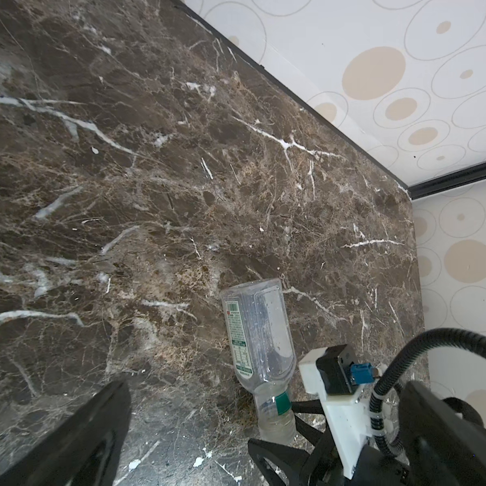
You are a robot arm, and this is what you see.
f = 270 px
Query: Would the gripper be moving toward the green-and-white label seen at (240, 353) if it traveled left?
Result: Yes.
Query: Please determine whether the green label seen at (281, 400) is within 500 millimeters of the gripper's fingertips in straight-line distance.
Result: Yes.
